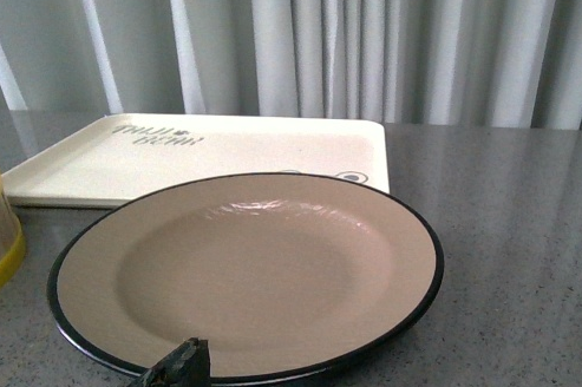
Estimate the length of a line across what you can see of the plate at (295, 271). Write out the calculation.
True size ≈ 21.1 cm
Edge pixels: (49, 299), (443, 260)
Apparent size = √((443 − 49)² + (299 − 260)²) = 396 px
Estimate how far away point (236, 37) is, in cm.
67.8
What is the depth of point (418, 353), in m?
0.281
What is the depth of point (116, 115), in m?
0.665
